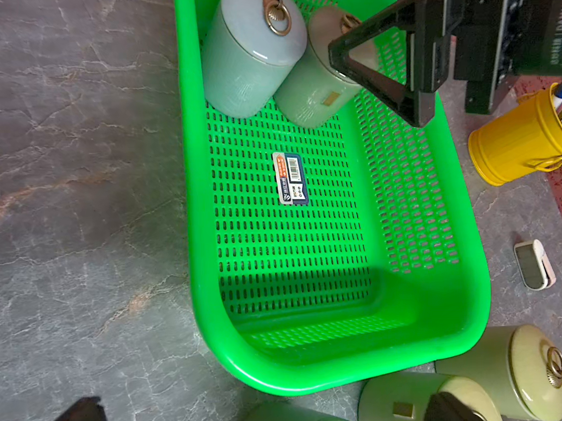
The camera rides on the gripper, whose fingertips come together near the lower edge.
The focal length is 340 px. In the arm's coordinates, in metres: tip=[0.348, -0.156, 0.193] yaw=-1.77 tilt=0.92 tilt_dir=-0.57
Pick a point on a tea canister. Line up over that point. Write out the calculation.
Tea canister: at (253, 48)
Spot straight below the gripper: (156, 379)
Gap right in the image ≈ 0.034 m
Gap up in the image ≈ 0.227 m
Image right, in the arm's axes = (cos(yaw), sin(yaw)) = (cos(-1.77), sin(-1.77)) = (-0.198, -0.980)
Image up, in the arm's axes = (-sin(yaw), cos(yaw)) = (0.980, -0.198)
Move = gap right × image right + gap up × image up = 0.034 × (-0.198, -0.980) + 0.227 × (0.980, -0.198) = (0.216, -0.078) m
New position = tip + move = (0.348, -0.156) + (0.216, -0.078) = (0.564, -0.234) m
Length of the move = √(0.216² + (-0.078)²) = 0.230 m
Already lined up (within 0.02 m)? 0.230 ≥ 0.02, so no
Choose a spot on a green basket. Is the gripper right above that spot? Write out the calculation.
Green basket: at (343, 290)
Spot straight below the gripper: (156, 379)
Gap right in the image ≈ 0.176 m
Gap up in the image ≈ 0.074 m
Image right, in the arm's axes = (cos(yaw), sin(yaw)) = (cos(-1.77), sin(-1.77)) = (-0.198, -0.980)
Image up, in the arm's axes = (-sin(yaw), cos(yaw)) = (0.980, -0.198)
Move = gap right × image right + gap up × image up = 0.176 × (-0.198, -0.980) + 0.074 × (0.980, -0.198) = (0.038, -0.187) m
New position = tip + move = (0.348, -0.156) + (0.038, -0.187) = (0.386, -0.343) m
Length of the move = √(0.038² + (-0.187)²) = 0.191 m
Lined up (within 0.02 m)? 0.191 ≥ 0.02, so no
